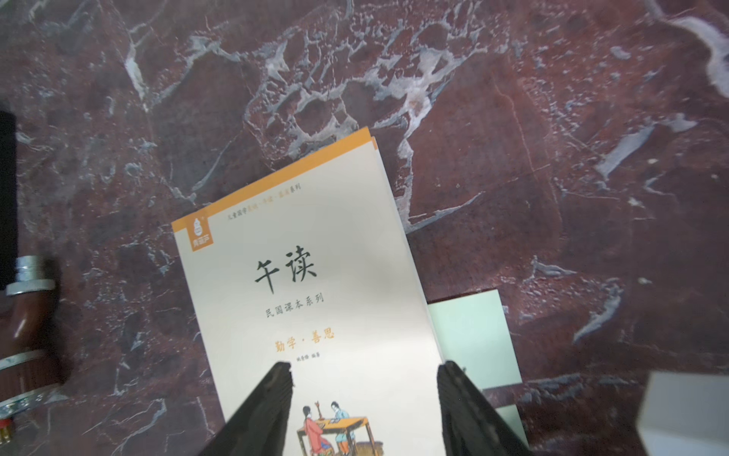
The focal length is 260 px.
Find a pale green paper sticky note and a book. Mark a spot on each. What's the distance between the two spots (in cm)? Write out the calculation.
Pale green paper sticky note: at (469, 320), depth ≈ 15.4 cm
Book: at (305, 287), depth ≈ 17.0 cm
Difference across the image ≈ 10.4 cm
Depth difference = 17.0 - 15.4 = 1.6 cm
Distance = √(difference across the image² + depth difference²) = √(10.4² + 1.6²) = 10.5 cm
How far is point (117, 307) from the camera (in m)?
0.20
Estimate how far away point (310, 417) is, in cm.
17.1
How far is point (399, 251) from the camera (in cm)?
15.9
